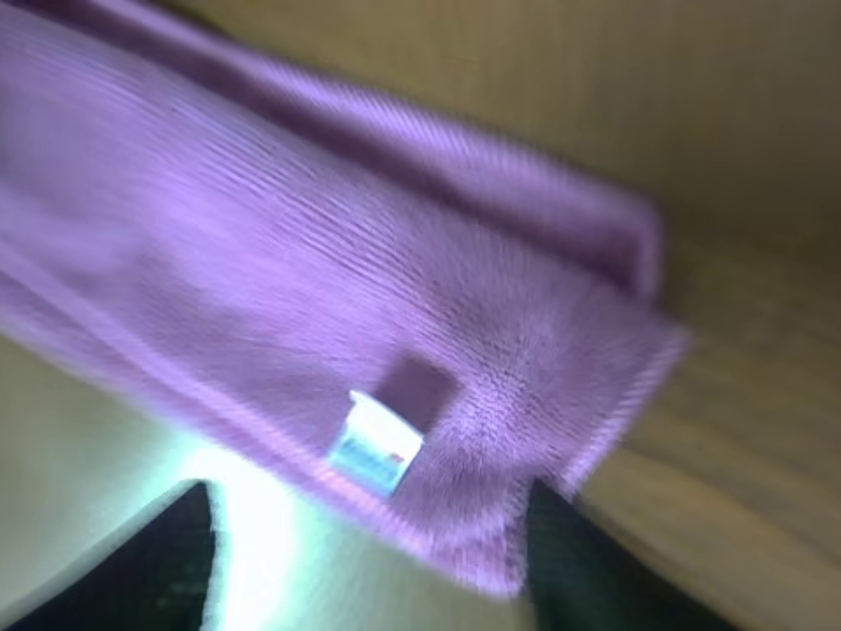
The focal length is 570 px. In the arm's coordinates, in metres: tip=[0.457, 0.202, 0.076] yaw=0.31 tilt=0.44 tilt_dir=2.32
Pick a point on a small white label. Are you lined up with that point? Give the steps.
Small white label: at (375, 447)
Where the gripper would land: (414, 419)
Gap right in the image: about -0.013 m
Gap up in the image: about -0.010 m
Image right, in the arm's axes = (cos(yaw), sin(yaw)) = (cos(0.31), sin(0.31)) = (0.952, 0.305)
Image up, in the arm's axes = (-sin(yaw), cos(yaw)) = (-0.305, 0.952)
Move = gap right * image right + gap up * image up = -0.013 * (0.952, 0.305) + (-0.010) * (-0.305, 0.952) = (-0.009, -0.013) m
Goal = tip + move = (0.457, 0.202) + (-0.009, -0.013) = (0.448, 0.189) m
Length of the move = sqrt((-0.009)^2 + (-0.013)^2) = 0.016 m
Lined up (within 0.02 m)? 0.016 < 0.02, so yes
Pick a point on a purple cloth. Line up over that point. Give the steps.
Purple cloth: at (244, 235)
Where the gripper would land: (414, 419)
Gap right in the image: about -0.053 m
Gap up in the image: about 0.057 m
Image right, in the arm's axes = (cos(yaw), sin(yaw)) = (cos(0.31), sin(0.31)) = (0.952, 0.305)
Image up, in the arm's axes = (-sin(yaw), cos(yaw)) = (-0.305, 0.952)
Move = gap right * image right + gap up * image up = -0.053 * (0.952, 0.305) + 0.057 * (-0.305, 0.952) = (-0.068, 0.038) m
Goal = tip + move = (0.457, 0.202) + (-0.068, 0.038) = (0.389, 0.240) m
Length of the move = sqrt((-0.068)^2 + 0.038^2) = 0.078 m
Lined up before moving (within 0.02 m)? 0.078 >= 0.02, so no
